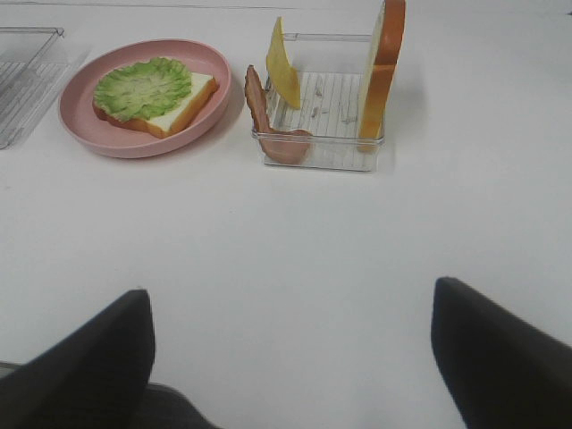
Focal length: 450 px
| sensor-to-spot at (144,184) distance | 480 millimeters |
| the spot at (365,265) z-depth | 401 millimeters |
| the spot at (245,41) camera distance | 645 millimeters |
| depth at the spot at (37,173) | 500 millimeters |
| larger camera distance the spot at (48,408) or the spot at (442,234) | the spot at (442,234) |
